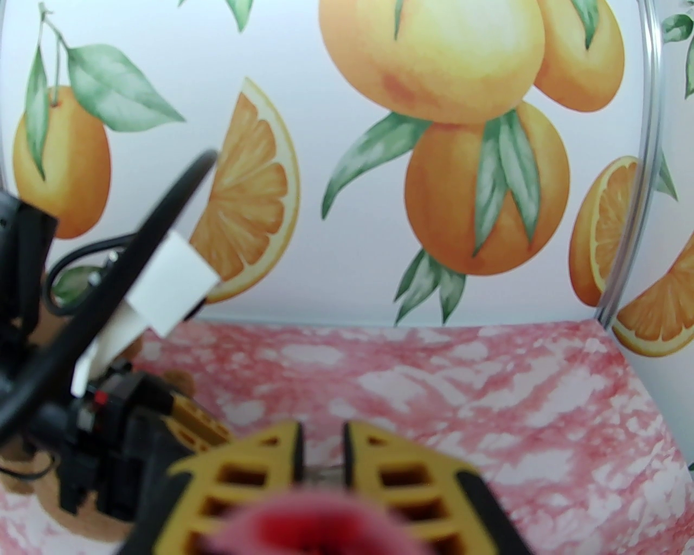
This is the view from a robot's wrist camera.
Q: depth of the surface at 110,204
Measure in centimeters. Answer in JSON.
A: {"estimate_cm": 49.9}
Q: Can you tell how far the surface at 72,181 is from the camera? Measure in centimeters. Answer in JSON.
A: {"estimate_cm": 48.1}
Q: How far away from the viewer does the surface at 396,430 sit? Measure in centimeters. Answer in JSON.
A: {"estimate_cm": 36.8}
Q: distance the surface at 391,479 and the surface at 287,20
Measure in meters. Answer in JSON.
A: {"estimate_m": 0.471}
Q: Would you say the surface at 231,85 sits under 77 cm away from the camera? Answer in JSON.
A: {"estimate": true}
